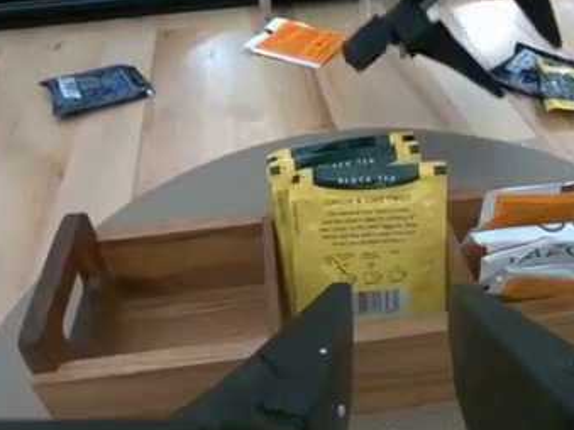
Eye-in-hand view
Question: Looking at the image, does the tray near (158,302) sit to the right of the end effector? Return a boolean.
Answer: False

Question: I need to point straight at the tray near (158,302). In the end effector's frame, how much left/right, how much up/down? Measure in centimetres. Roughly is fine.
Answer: 10 centimetres to the left, 8 centimetres down.

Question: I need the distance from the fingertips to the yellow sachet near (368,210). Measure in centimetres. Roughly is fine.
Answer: Approx. 12 centimetres.

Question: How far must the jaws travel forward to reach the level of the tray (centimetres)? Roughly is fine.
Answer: Approx. 14 centimetres.

